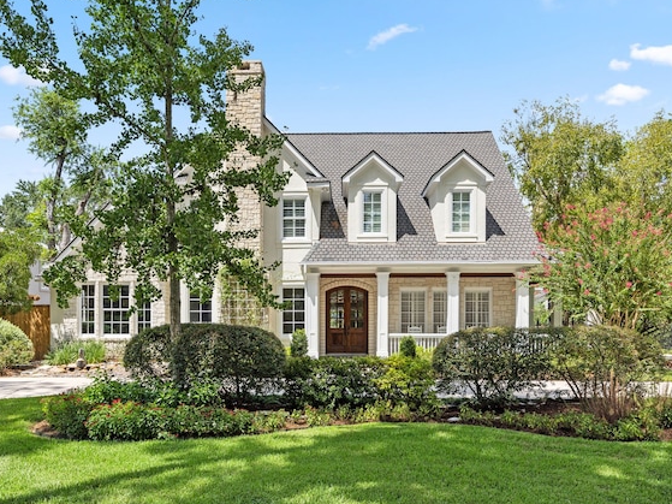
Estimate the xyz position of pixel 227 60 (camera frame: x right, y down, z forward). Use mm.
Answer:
(-1778, -3137, 9246)

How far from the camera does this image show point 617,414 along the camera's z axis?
8.50 metres

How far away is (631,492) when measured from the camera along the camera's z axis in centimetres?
578

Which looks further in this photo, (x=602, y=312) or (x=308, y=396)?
(x=602, y=312)

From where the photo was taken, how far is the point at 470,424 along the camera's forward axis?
8773 millimetres

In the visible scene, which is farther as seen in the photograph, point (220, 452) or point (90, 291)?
point (90, 291)

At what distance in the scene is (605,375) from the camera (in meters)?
9.10

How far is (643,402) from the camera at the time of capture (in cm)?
887

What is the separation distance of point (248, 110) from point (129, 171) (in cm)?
943

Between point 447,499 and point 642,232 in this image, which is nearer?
point 447,499

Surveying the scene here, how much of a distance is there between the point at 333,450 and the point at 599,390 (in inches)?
198

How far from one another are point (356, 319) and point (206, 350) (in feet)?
35.6

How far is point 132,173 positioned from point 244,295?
28.7ft

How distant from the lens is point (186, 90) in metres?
9.04

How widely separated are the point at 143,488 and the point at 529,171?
83.2ft

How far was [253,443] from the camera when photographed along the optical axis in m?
7.49

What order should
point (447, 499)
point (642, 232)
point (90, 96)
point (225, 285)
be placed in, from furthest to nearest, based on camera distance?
point (225, 285) > point (642, 232) > point (90, 96) > point (447, 499)

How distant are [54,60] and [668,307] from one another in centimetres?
1171

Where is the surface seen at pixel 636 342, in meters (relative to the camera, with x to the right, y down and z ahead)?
(4.89, 1.47, 9.27)

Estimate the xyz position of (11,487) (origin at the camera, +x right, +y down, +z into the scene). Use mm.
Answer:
(-3378, 2451, 5844)

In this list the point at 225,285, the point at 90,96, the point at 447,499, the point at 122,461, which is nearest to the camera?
the point at 447,499

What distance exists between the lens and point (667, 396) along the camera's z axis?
9.44 m

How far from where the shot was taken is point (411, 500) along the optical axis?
5.40 meters
